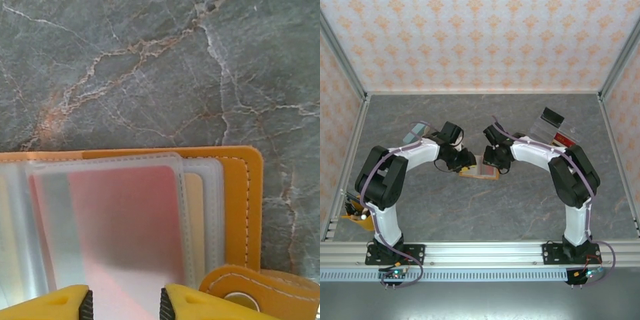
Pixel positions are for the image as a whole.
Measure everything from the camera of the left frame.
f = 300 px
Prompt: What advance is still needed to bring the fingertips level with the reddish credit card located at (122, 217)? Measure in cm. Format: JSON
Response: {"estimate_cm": 1.7}

